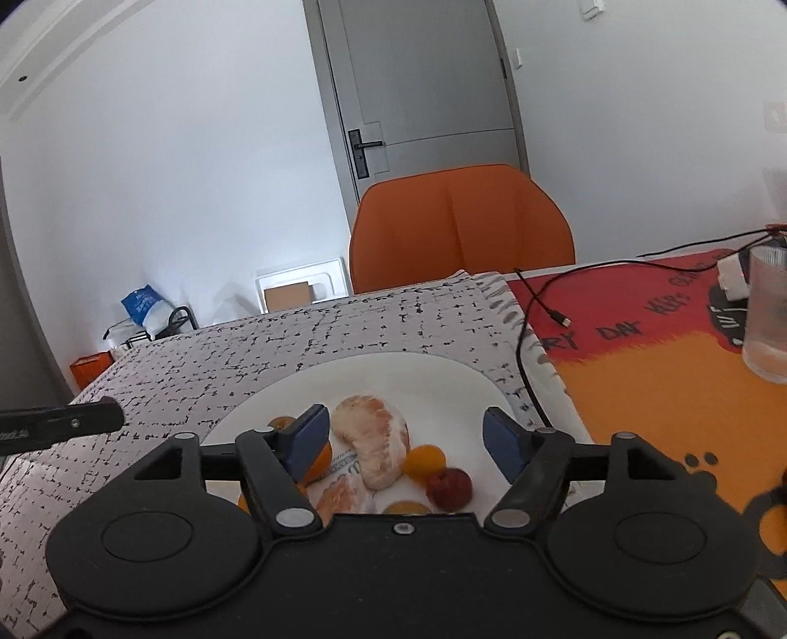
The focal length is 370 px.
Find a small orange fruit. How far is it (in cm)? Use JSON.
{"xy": [423, 461], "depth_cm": 19.5}
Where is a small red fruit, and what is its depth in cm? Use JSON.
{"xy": [448, 487], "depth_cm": 17.3}
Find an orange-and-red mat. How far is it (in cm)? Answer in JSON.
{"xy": [640, 354], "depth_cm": 28.2}
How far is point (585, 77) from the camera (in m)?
0.819
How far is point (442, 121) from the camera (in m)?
1.477
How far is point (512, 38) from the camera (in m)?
1.196
